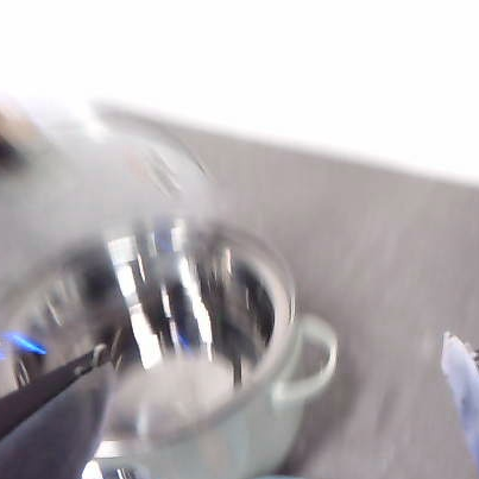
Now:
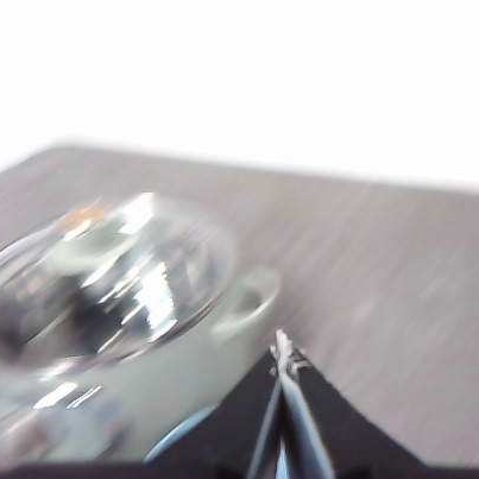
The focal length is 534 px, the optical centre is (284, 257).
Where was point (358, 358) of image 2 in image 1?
[424, 403]
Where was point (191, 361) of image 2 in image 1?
[249, 428]
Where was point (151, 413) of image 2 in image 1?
out of view
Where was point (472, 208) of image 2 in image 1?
out of view
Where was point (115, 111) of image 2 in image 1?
[155, 78]
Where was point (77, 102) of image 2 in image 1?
[115, 67]
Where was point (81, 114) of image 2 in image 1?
[118, 80]
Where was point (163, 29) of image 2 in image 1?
out of view
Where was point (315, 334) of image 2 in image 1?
[375, 368]
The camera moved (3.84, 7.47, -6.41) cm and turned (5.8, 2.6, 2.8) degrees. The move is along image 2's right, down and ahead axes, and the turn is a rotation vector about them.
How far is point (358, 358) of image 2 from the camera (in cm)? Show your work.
In image 1: (424, 403)
Lens distortion: small
Without the rotation = (424, 403) rotated by (-5.8, -2.6, -2.8) degrees = (411, 454)
Disparity in y = 454 - 358 = 96 px
Pixels from centre = 454 - 257 = 197 px
Depth = (focal length * move down - pixels from centre * move ahead) / disparity = (534 * 7.47 - 197 * (-6.41)) / 96 = (3988.98 - (-1262.77)) / 96 = 5251.75 / 96 = 54.7 cm
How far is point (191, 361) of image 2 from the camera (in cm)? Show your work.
In image 1: (249, 428)
Lens distortion: small
Without the rotation = (249, 428) rotated by (-5.8, -2.6, -2.8) degrees = (233, 493)
Disparity in y = 493 - 361 = 132 px
Pixels from centre = 493 - 257 = 236 px
Depth = (focal length * move down - pixels from centre * move ahead) / disparity = (534 * 7.47 - 236 * (-6.41)) / 132 = (3988.98 - (-1512.76)) / 132 = 5501.74 / 132 = 41.7 cm
